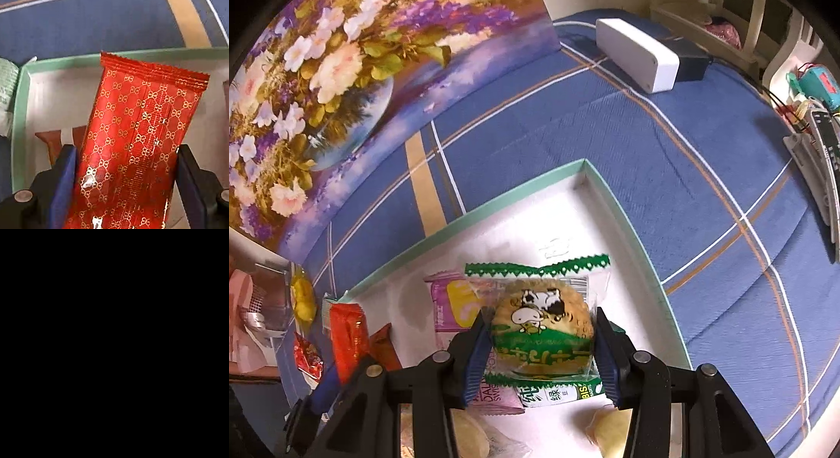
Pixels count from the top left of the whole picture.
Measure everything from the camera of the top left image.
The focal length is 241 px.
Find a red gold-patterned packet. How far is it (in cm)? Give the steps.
Position in the image: (136, 165)
Opposite edges: (80, 155), (173, 181)
Span in pixels = √((173 - 80)² + (181 - 155)²) = 97 px
Physical span ≈ 4.6 cm
Distance from the camera = focal length × physical span / span in pixels = 241 × 4.6 / 97 = 11.4 cm
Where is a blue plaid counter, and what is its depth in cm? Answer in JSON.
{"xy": [85, 8], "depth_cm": 23.3}
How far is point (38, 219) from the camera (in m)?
0.068
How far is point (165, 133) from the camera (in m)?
0.113
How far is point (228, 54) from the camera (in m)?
0.188
